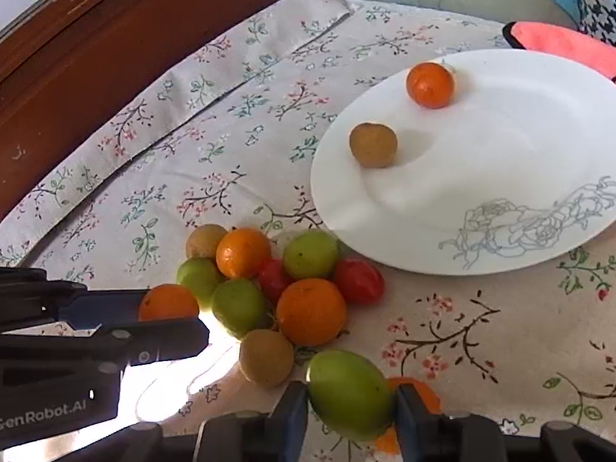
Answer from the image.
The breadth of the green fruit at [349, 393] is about 32 mm.
